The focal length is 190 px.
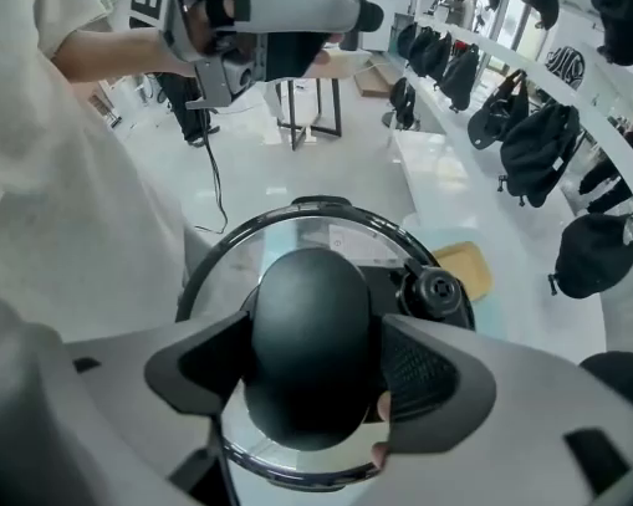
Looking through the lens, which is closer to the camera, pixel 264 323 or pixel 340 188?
pixel 264 323

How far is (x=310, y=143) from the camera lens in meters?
1.51

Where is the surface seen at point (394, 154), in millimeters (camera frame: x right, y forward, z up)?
(694, 1429, 842)

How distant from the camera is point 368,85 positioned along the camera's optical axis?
1828 millimetres

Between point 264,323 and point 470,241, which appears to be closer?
point 264,323

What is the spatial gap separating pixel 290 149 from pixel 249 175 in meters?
0.44

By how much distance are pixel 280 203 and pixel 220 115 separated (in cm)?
173.9

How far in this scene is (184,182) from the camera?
1.43 metres

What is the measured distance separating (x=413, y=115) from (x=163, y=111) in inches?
148.41

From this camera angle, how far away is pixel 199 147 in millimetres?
1605

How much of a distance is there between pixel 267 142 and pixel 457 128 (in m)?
1.54

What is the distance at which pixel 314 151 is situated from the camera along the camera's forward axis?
1.47 meters

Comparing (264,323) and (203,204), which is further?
(203,204)

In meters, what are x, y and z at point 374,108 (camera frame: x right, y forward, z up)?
(0.689, 1.724, 1.635)

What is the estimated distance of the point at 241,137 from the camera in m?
1.60

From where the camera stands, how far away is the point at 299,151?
147.6 centimetres

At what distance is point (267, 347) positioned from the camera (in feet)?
0.32
